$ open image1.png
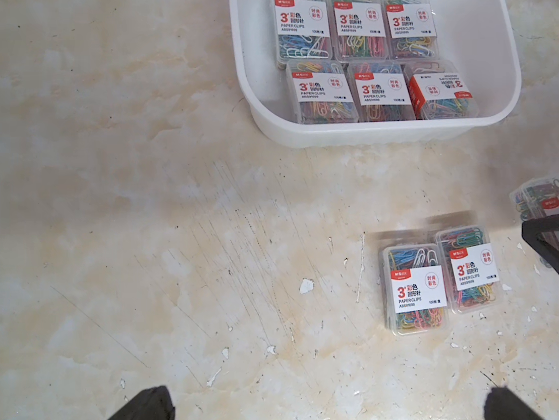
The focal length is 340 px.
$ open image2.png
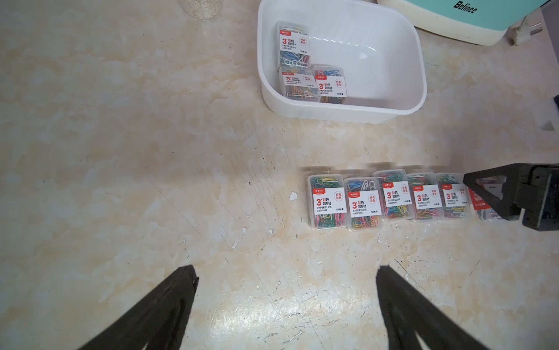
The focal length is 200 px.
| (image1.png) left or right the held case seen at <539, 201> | Right |
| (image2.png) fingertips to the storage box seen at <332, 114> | 2.8 inches right, 1.2 inches up and 8.3 inches forward |
